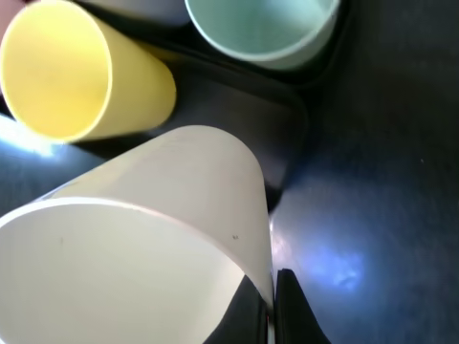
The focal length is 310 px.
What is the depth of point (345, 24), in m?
0.20
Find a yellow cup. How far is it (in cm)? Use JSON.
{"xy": [89, 86], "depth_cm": 20.6}
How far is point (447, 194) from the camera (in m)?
0.20
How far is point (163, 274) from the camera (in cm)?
12.2
